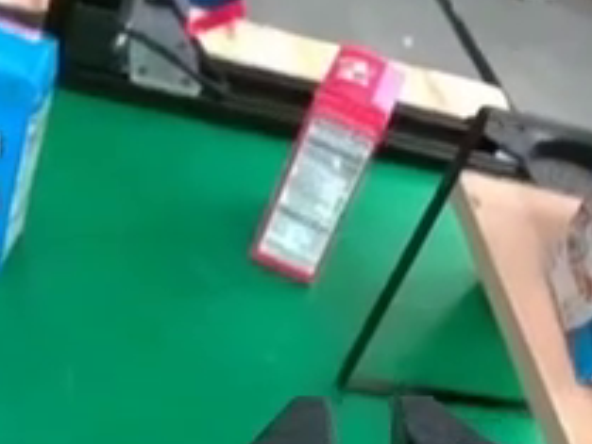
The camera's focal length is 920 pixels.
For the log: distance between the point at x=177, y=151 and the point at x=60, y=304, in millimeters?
184 millimeters.

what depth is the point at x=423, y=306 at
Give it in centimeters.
59.1 centimeters.

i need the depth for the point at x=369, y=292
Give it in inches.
23.0 inches.

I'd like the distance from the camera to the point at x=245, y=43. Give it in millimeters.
803 millimeters.

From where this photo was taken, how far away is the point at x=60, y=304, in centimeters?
48.2 centimeters.

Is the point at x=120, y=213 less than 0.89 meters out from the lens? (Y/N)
Y.

